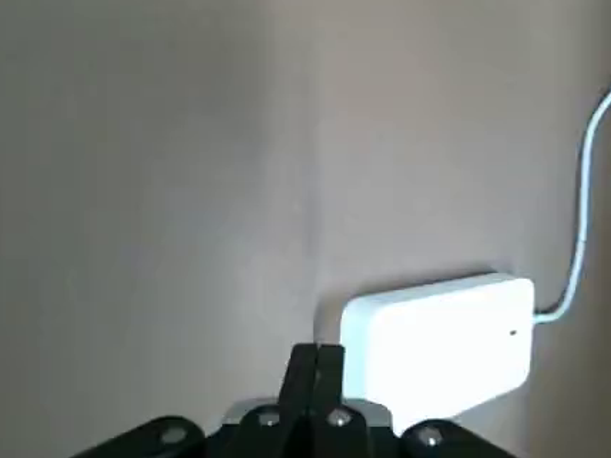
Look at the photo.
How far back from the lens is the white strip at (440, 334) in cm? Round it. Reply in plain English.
Roughly 37 centimeters from the viewpoint.
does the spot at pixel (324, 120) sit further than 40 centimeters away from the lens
No.
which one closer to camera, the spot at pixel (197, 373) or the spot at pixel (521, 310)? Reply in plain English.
The spot at pixel (197, 373) is the nearer one.
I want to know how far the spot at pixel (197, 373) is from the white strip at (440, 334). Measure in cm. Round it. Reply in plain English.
They're about 16 centimeters apart.
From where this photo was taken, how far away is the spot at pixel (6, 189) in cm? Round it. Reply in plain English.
Around 23 centimeters.
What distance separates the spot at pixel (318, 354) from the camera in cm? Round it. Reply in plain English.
About 14 centimeters.
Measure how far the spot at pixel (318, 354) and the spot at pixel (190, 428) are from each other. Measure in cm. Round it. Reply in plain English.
Around 4 centimeters.
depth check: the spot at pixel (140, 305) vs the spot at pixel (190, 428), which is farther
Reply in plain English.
Looks like the spot at pixel (140, 305).
